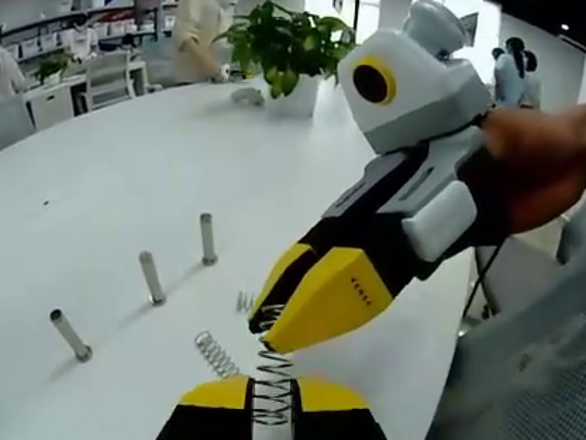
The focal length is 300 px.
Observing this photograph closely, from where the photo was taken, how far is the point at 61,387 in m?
0.16

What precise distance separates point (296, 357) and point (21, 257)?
1.218ft

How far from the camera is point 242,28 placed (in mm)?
677

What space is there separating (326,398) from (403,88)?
14.0 cm

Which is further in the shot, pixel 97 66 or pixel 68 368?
pixel 97 66

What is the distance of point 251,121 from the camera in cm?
74.2

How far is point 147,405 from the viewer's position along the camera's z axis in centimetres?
17.3

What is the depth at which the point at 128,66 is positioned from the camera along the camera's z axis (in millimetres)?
2351

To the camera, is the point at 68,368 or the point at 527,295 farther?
the point at 527,295

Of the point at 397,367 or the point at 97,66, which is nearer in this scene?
the point at 397,367

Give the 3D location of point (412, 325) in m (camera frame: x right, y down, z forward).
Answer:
(0.119, 0.101, 0.264)

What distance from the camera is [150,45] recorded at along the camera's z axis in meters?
2.06

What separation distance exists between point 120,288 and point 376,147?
0.884ft

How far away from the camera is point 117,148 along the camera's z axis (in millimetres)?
564

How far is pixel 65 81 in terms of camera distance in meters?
2.16

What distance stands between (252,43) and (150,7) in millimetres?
3705

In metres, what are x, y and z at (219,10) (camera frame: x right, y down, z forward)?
(-0.380, -1.152, 1.299)
